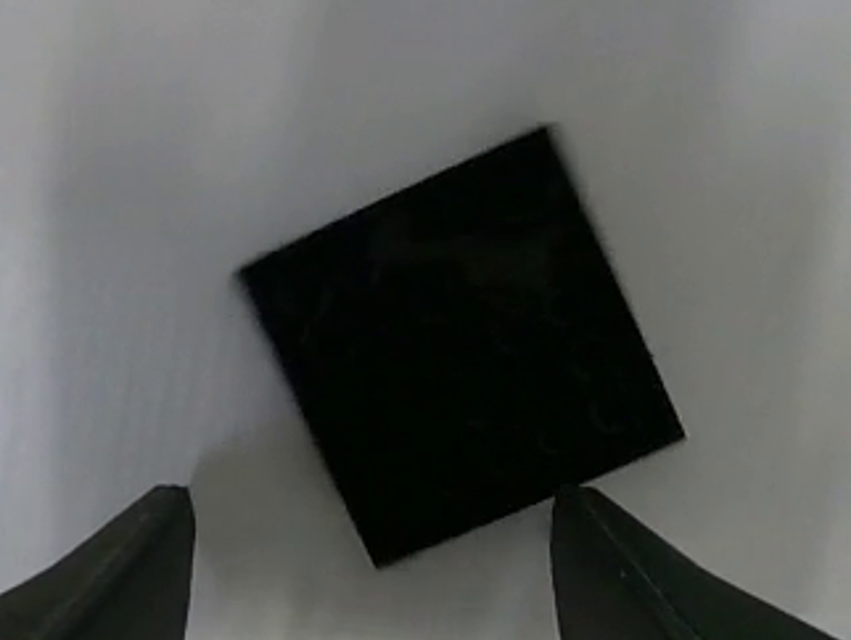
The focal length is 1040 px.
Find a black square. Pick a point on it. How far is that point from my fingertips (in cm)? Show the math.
Where the fingertips would meet: at (367, 521), depth ≈ 14.9 cm
Black square: at (469, 368), depth ≈ 14.4 cm
Forward = object depth − fingertip depth = 14.4 − 14.9 = -0.5 cm
Right of the fingertips ≈ 1.4 cm
Down from the fingertips ≈ -2.2 cm
Distance = √(forward² + right² + down²) = √((-0.5)² + 1.4² + (-2.2)²) = 2.7 cm
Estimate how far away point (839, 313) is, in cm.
14.1
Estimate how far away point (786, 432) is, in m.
0.144
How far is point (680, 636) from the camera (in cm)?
9.2
